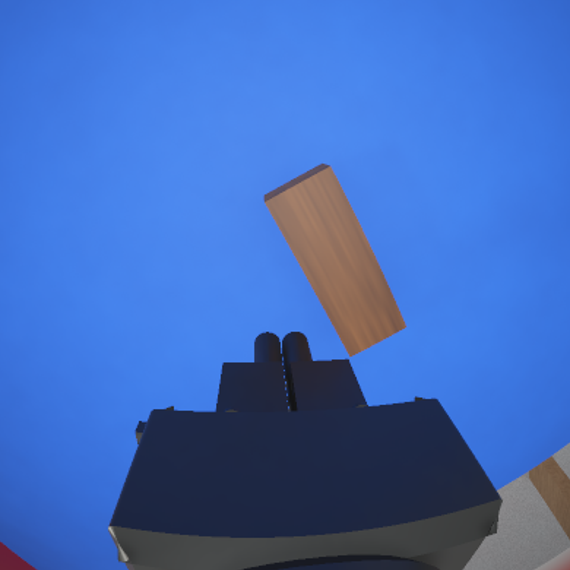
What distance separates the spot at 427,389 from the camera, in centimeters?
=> 24.2 centimeters.
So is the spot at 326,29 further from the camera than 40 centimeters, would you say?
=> Nope
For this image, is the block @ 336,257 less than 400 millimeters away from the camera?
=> Yep
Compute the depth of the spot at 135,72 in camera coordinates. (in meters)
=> 0.159 meters, roughly.
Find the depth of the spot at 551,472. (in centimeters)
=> That's 144.4 centimeters.
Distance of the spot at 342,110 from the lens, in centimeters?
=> 17.4 centimeters from the camera.
